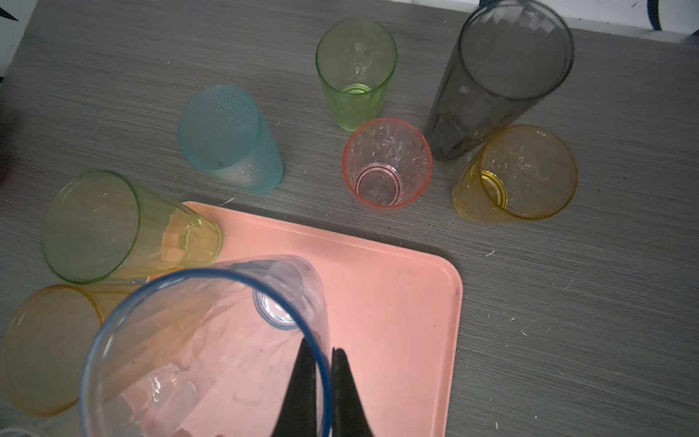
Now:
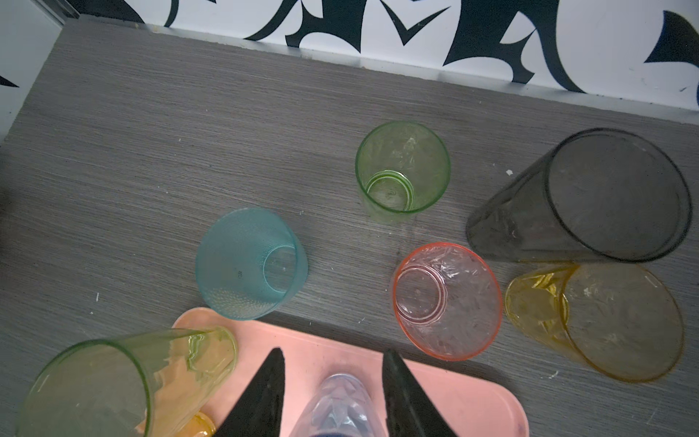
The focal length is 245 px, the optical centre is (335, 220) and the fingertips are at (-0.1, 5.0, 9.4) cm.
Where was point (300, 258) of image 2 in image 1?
[271, 145]
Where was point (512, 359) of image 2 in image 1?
[456, 241]
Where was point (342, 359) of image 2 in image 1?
[310, 244]
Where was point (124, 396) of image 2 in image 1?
[124, 232]
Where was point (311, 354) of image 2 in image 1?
[284, 240]
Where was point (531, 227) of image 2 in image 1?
[463, 107]
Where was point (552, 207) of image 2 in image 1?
[464, 68]
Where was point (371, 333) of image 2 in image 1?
[336, 222]
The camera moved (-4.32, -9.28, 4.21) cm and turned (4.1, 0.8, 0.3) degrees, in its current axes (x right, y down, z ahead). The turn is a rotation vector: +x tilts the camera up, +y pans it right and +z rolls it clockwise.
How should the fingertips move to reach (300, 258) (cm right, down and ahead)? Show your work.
In image 1: (271, 145)
Lens distortion: small, but non-square pixels can throw off triangulation
Estimated depth ≈ 20.7 cm
Right of the camera ≈ -2.9 cm
Down from the camera ≈ 3.0 cm
Offset = (right, down, depth) - fingertips = (-2.9, 3.0, 20.7) - (-0.1, 5.0, 9.4) = (-2.8, -2.0, 11.3) cm
If I closed now, would that point be between the fingertips? no
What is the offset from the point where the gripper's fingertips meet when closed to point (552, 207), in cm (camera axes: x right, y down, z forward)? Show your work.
In image 1: (464, 68)
Lens distortion: small, but non-square pixels can throw off triangulation
Estimated depth ≈ 15.4 cm
Right of the camera ≈ 13.8 cm
Down from the camera ≈ -0.8 cm
Offset = (right, down, depth) - fingertips = (13.8, -0.8, 15.4) - (-0.1, 5.0, 9.4) = (13.9, -5.8, 6.0) cm
If I closed now, would that point be between the fingertips? no
